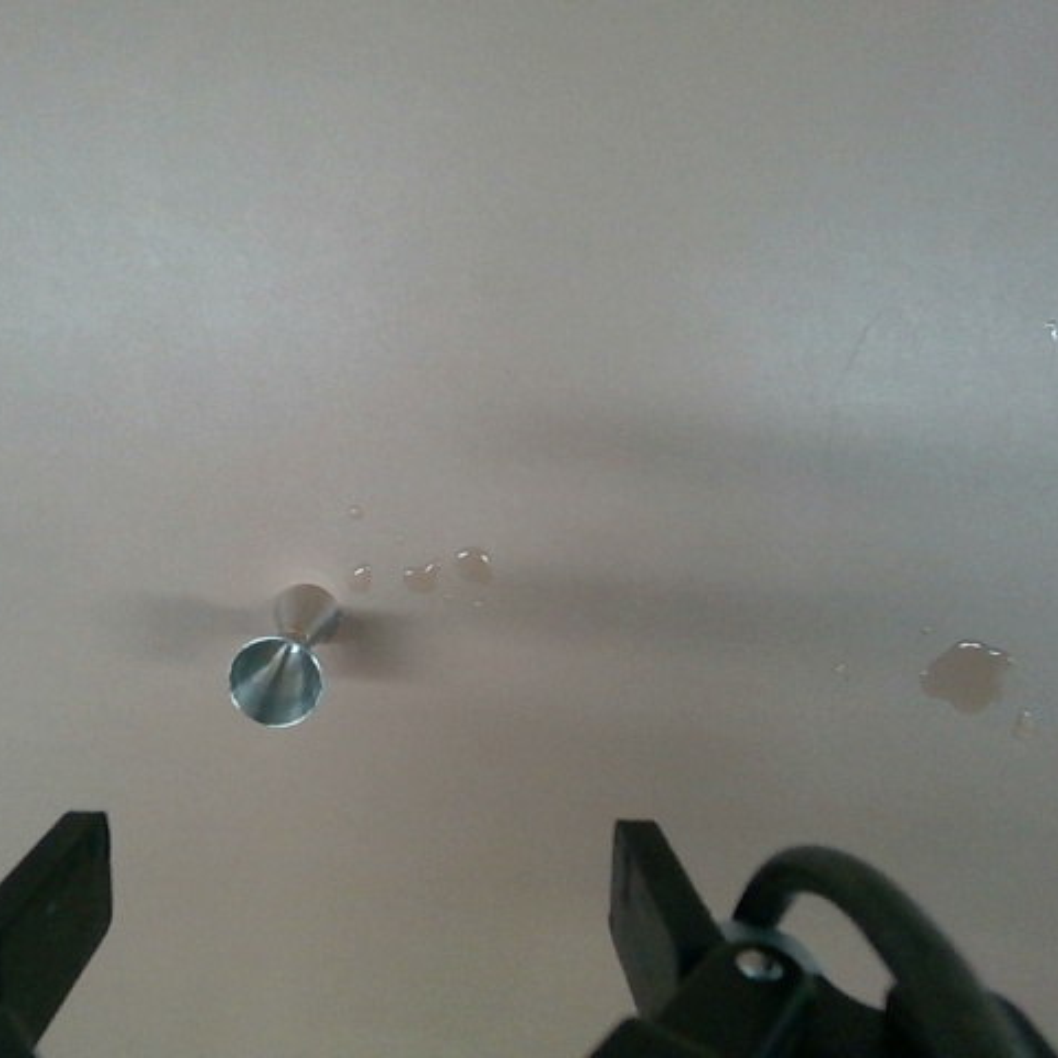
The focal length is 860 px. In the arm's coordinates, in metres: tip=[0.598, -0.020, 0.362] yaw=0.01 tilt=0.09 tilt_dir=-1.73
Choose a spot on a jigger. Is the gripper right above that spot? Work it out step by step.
Jigger: at (278, 682)
Spot straight below the gripper: (406, 534)
Gap right in the picture ≈ -0.065 m
Gap up in the picture ≈ -0.057 m
Picture right, in the arm's axes = (cos(yaw), sin(yaw)) = (cos(0.01), sin(0.01)) = (1.000, 0.010)
Picture up, in the arm's axes = (-sin(yaw), cos(yaw)) = (-0.010, 1.000)
Move = gap right × picture right + gap up × picture up = -0.065 × (1.000, 0.010) + (-0.057) × (-0.010, 1.000) = (-0.064, -0.058) m
Goal = tip + move = (0.598, -0.020) + (-0.064, -0.058) = (0.534, -0.078) m
Distance to move = √((-0.064)² + (-0.058)²) = 0.086 m
Lined up (within 0.02 m)? 0.086 ≥ 0.02, so no
